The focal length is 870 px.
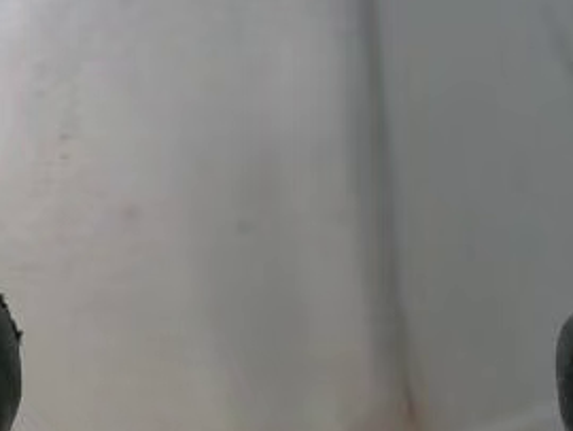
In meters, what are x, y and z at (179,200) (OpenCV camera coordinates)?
(-0.094, -0.012, 0.749)

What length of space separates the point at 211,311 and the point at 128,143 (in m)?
0.186

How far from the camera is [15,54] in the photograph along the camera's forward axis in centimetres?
66.9

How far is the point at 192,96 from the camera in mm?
697

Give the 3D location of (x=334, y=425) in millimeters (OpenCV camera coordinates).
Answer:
(49, 219, 891)

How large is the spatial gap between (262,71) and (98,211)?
7.41 inches

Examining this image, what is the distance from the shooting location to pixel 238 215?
0.762 meters

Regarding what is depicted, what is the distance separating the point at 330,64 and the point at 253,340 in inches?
11.12

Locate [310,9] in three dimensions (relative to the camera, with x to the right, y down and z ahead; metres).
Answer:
(0.017, -0.153, 0.667)

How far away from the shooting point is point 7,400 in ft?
0.316

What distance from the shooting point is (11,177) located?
2.368 feet

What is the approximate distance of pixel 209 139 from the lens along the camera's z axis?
0.720 metres

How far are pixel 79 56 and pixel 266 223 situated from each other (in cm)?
21.4

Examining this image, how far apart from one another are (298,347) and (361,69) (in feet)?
0.938

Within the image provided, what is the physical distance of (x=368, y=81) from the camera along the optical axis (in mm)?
695

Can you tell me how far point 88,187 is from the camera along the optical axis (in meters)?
0.733

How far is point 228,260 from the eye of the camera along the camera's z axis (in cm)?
78.5

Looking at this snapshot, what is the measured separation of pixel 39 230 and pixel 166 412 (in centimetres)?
23.9
